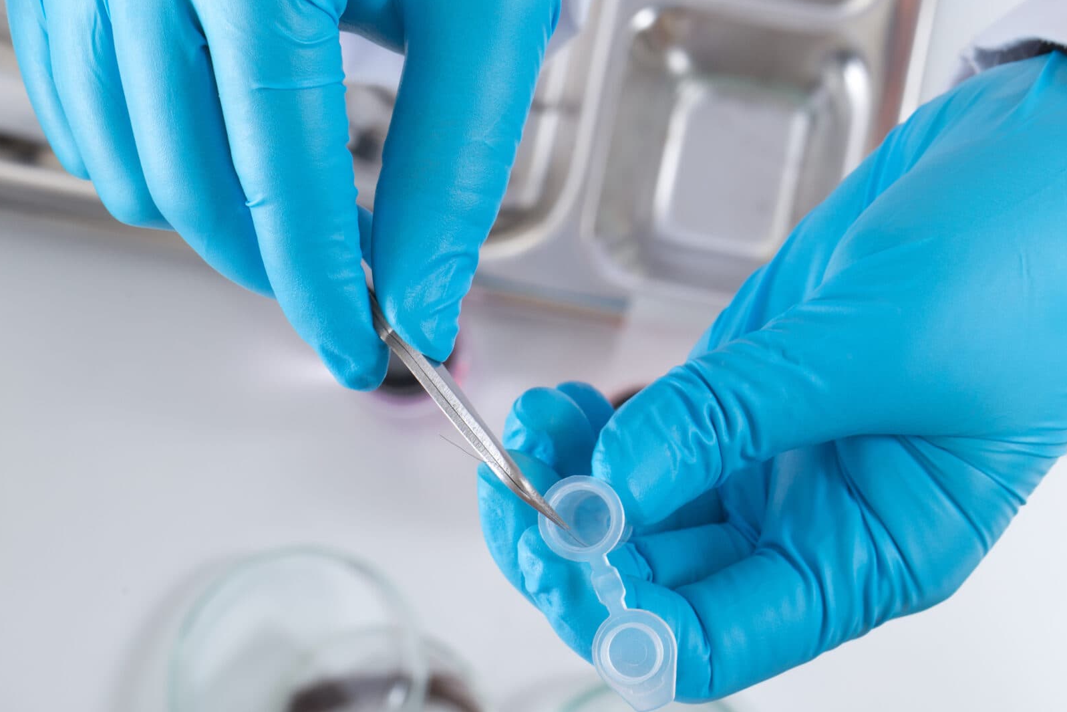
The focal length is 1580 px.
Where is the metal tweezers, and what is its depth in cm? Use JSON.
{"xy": [463, 416], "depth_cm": 29.3}
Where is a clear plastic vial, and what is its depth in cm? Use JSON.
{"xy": [625, 627], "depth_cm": 28.7}
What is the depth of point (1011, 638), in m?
0.421
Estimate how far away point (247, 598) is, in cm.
43.7
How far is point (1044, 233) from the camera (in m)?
0.308
